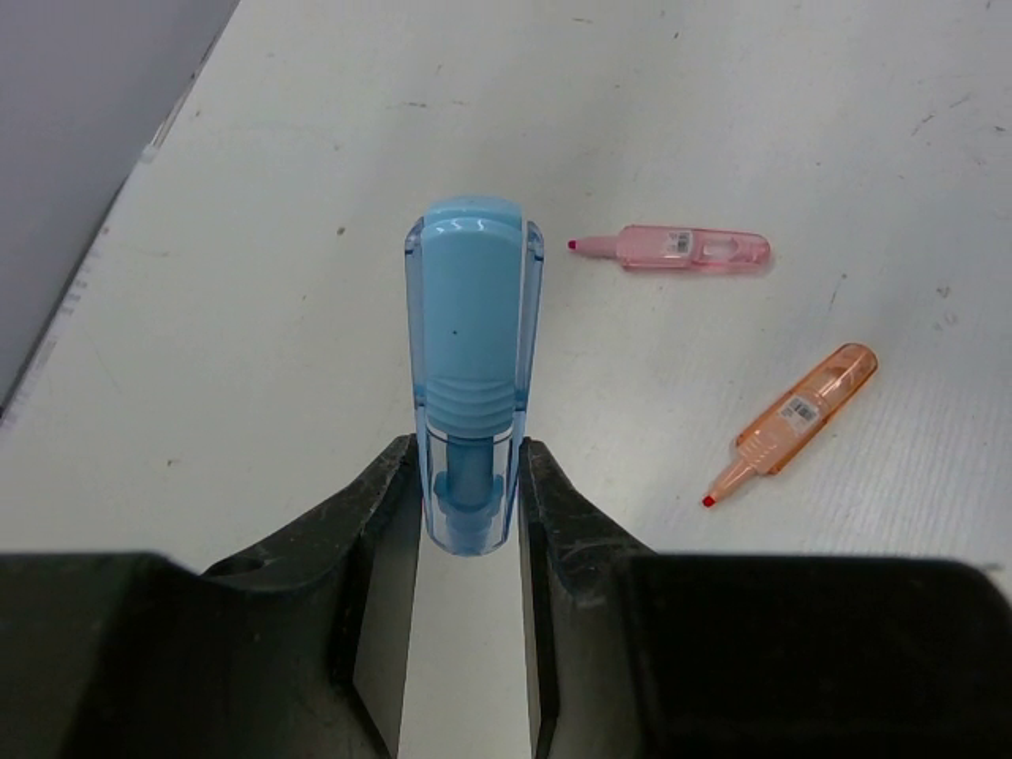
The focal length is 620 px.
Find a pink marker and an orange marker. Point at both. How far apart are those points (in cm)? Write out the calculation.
Pink marker: pixel (712, 252), depth ≈ 35.8 cm
Orange marker: pixel (770, 441), depth ≈ 31.9 cm
Offset across the image ≈ 10.8 cm
Depth offset = 35.8 − 31.9 = 3.9 cm
Distance = √(offset across the image² + depth offset²) = √(10.8² + 3.9²) = 11.5 cm
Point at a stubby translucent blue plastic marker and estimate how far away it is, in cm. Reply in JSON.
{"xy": [472, 252], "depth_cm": 11.6}
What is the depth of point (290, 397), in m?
0.43
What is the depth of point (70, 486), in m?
0.47
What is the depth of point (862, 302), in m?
0.34
